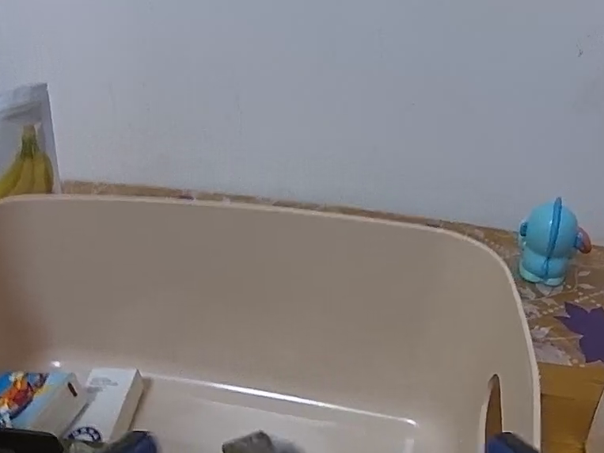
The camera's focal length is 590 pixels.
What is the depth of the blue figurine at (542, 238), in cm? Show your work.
True span ≈ 4.8 cm
Endpoints: (523, 221), (569, 261)
Span in pixels = √((569 - 523)² + (261 - 221)²) = 61 px
Distance = focal length × true span / span in pixels = 590 × 4.8 / 61 = 46.4 cm
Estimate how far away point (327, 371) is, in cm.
32.0
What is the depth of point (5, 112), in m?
0.388
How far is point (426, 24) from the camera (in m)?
0.458
